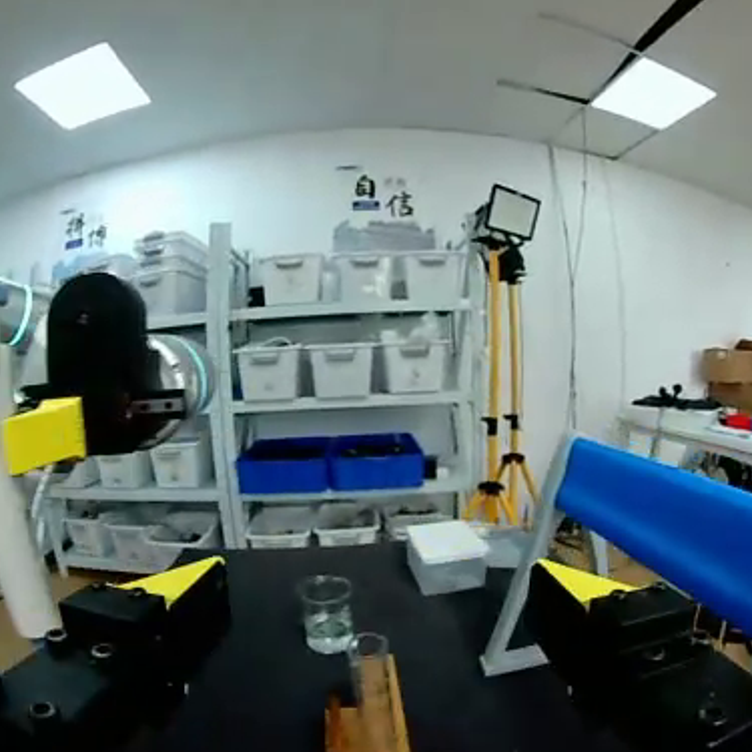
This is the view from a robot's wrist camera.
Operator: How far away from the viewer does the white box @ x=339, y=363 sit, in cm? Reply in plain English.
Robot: The distance from the camera to the white box @ x=339, y=363 is 176.6 centimeters.
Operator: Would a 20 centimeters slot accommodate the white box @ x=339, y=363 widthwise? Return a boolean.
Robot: False
